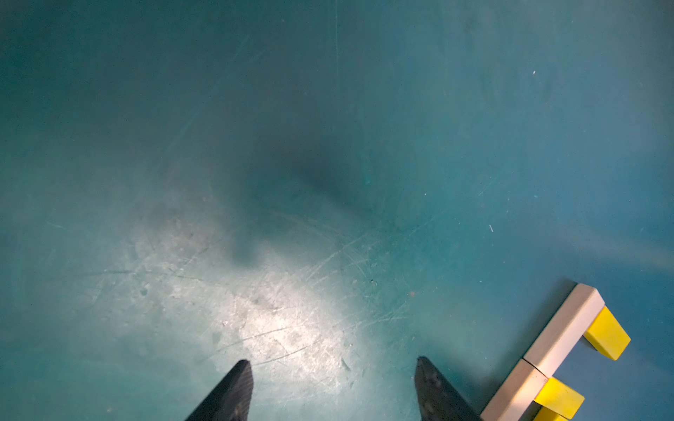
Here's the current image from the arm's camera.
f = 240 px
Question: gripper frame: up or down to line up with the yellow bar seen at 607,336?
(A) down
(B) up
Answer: A

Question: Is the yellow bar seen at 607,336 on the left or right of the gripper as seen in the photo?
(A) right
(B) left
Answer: A

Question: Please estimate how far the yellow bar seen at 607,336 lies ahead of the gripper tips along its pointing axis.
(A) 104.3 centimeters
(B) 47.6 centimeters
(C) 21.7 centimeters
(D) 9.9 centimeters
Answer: D

